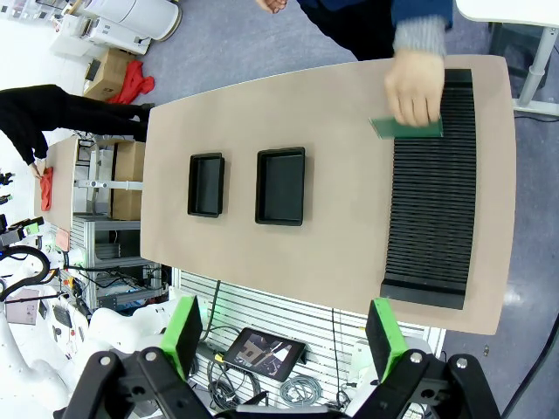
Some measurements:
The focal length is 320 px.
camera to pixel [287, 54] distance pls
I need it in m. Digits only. 1.782
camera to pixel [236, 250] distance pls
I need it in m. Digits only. 0.884
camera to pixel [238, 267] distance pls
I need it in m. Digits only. 0.881
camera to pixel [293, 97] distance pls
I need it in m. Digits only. 0.778
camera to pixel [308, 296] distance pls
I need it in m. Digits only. 0.758
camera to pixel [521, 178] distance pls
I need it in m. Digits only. 1.131
